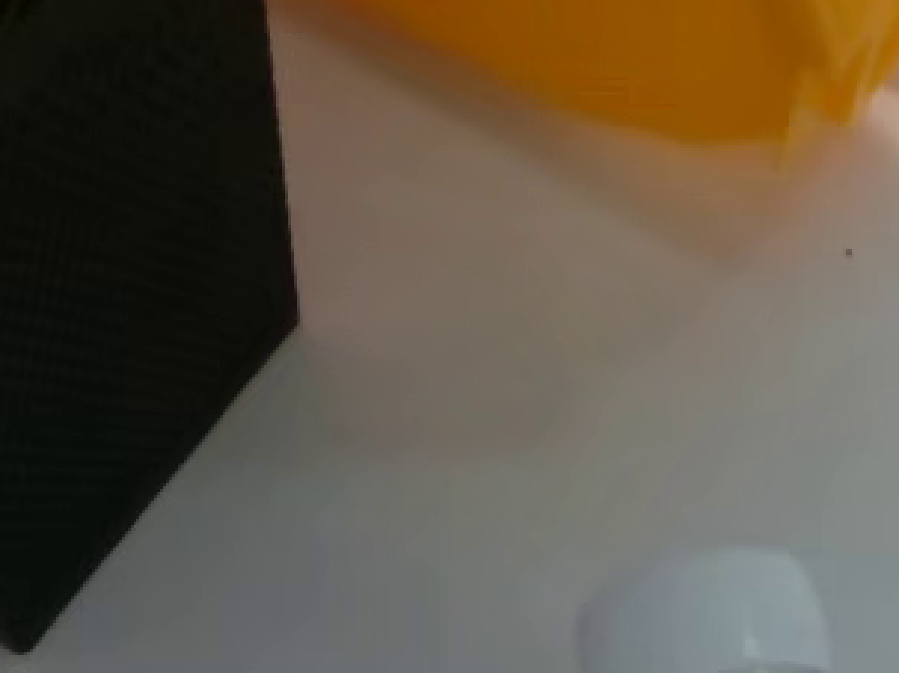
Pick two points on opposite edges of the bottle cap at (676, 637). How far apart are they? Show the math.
True size ≈ 3.2 cm
Endpoints: (583, 663), (818, 599)
Apparent size = √((818 - 583)² + (663 - 599)²) = 244 px
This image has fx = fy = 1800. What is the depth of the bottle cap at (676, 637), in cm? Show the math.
Depth = focal length × true size / apparent size = 1800 × 3.2 / 244 = 23.6 cm
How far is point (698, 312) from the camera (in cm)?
30.0
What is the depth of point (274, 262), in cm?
27.3
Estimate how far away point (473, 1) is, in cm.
30.2
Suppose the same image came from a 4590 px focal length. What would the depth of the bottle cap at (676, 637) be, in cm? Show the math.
Depth = focal length × true size / apparent size = 4590 × 3.2 / 244 = 60.2 cm
